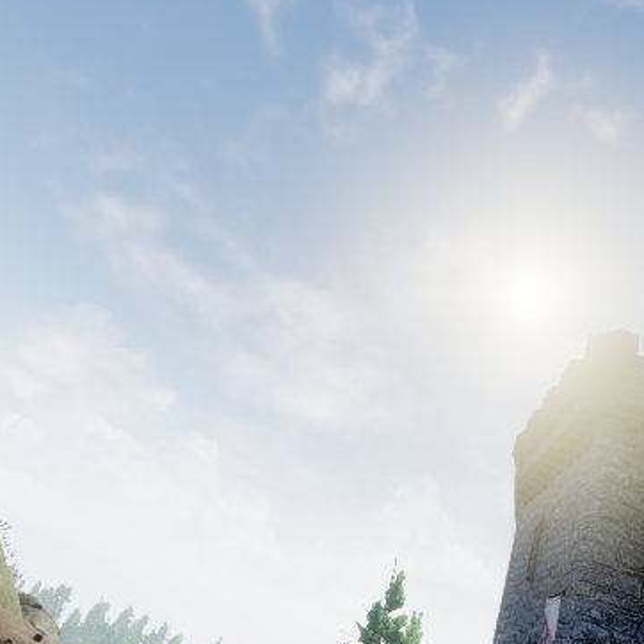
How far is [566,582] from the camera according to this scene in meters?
17.3

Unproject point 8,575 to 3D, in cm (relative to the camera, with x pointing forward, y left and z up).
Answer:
(2255, 1198, -994)

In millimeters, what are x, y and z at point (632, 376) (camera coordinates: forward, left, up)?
(19146, -11036, -2000)

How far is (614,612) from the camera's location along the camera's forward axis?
1560 centimetres

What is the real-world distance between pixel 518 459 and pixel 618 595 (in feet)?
40.3

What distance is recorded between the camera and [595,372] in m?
19.5

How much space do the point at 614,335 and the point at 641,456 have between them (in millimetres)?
4327

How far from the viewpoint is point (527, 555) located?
909 inches

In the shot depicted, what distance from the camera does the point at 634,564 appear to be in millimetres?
16272

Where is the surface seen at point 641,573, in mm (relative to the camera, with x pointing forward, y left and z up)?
(16123, -9753, -7700)

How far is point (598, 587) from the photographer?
52.4ft

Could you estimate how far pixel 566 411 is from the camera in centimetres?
2206

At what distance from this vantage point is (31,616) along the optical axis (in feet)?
139

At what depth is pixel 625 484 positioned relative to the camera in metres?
17.6
